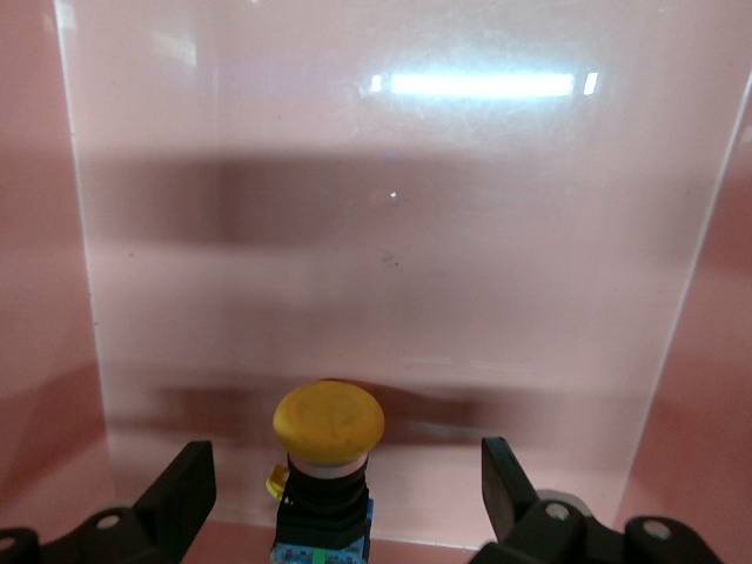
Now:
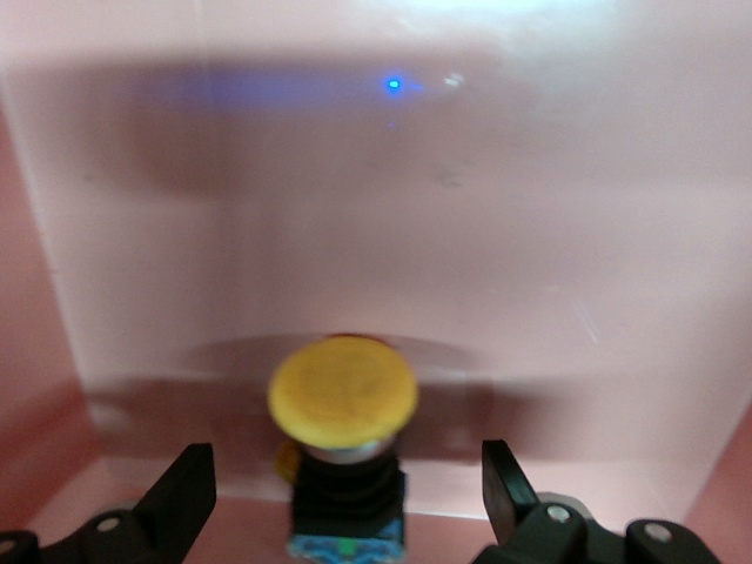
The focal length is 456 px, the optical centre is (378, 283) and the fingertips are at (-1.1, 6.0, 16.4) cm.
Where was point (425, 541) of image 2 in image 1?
[378, 561]
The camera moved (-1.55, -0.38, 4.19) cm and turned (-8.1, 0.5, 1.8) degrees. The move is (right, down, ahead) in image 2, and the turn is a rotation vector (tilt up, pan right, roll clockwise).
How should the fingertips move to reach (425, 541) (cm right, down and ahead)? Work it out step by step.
Match in image 1: (378, 561)
Lens distortion: small
With the camera's turn undone = (378, 561) rotated by (8.1, -0.5, -1.8) degrees = (381, 479)
Disparity in y = 479 - 541 = -62 px
Pixels from centre = 479 - 283 = 196 px
Depth = (focal length · move down - pixels from centre · move ahead) / disparity = (456 · (-0.38) - 196 · 4.19) / (-62) = (-173.28 - 821.24) / (-62) = -994.52 / (-62) = 16.0 cm
Right of the camera = (x - centre x) · depth / focal length = (425 - 378) · 16.0 / 456 = 1.6 cm
Down from the camera = (y - centre y) · depth / focal length = (541 - 283) · 16.0 / 456 = 9.1 cm
From the fingertips = (right, down, depth) - fingertips = (1.6, 9.1, 16.0) - (-1.1, 6.0, 16.4) = (2.7, 3.1, -0.4) cm
Between the fingers? no
